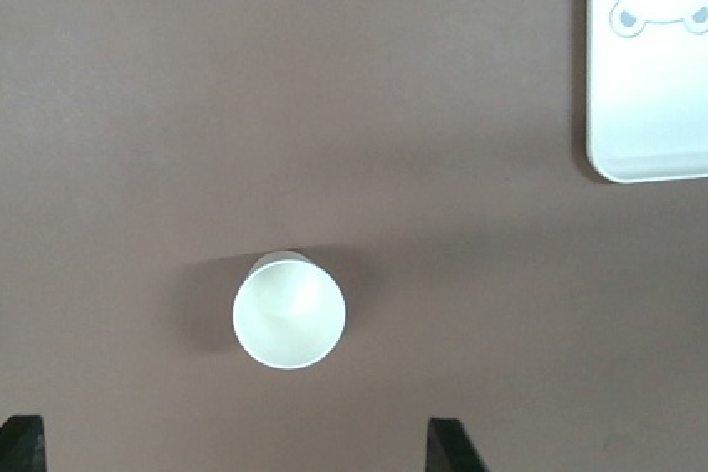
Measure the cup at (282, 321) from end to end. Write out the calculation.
True span ≈ 7.6 cm
Edge pixels: (258, 359), (318, 268)
Apparent span = √((318 − 258)² + (359 − 268)²) = 109 px
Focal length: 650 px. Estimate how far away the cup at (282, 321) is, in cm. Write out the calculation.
Distance = focal length × true span ÷ apparent span = 650 × 7.6 ÷ 109 = 45.3 cm
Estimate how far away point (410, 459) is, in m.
0.555
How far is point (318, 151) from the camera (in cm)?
51.2
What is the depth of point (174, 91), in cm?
49.6
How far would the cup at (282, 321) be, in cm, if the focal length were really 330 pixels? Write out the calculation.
Distance = focal length × true span ÷ apparent span = 330 × 7.6 ÷ 109 = 23.0 cm
